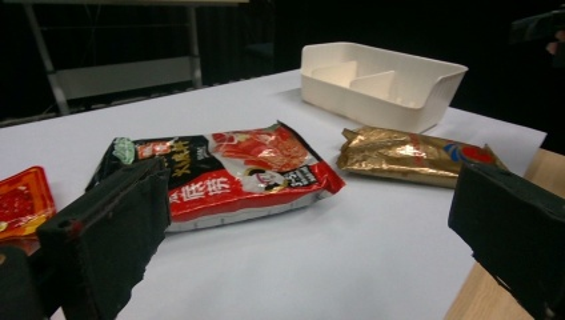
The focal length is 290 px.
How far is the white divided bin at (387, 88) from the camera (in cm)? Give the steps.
Physical size ≈ 24.1 cm
Opposite edges: (302, 72), (449, 102)
Size in the image = √((449 − 302)² + (102 − 72)²) = 150 px
Depth = focal length × physical size / size in the image = 290 × 24.1 / 150 = 46.6 cm
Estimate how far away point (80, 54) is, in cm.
163.0
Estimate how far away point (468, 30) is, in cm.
80.4
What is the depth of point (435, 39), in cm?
88.2
